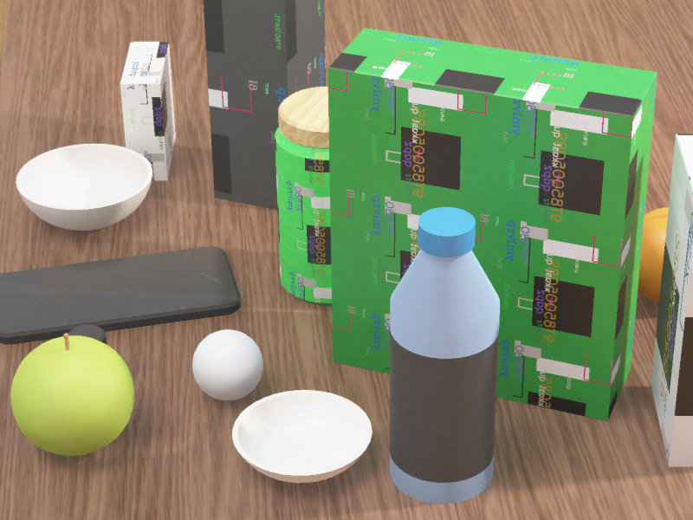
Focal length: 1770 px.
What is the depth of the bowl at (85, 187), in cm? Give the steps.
Real size ~ 9.3 cm
Endpoints: (17, 187), (148, 187)
Size in the image = 148 - 17 = 131 px
Distance = focal length * real size / size in the image = 1770 * 9.3 / 131 = 125.7 cm
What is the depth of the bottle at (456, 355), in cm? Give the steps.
Real size ~ 5.8 cm
Endpoints: (390, 355), (497, 355)
Size in the image = 497 - 390 = 107 px
Distance = focal length * real size / size in the image = 1770 * 5.8 / 107 = 95.9 cm
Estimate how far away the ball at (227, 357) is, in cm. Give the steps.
Real size ~ 4.2 cm
Endpoints: (227, 329), (227, 399)
Size in the image = 399 - 329 = 70 px
Distance = focal length * real size / size in the image = 1770 * 4.2 / 70 = 106.2 cm
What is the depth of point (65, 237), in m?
1.24
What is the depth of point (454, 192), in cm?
100.9
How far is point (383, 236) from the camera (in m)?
1.04
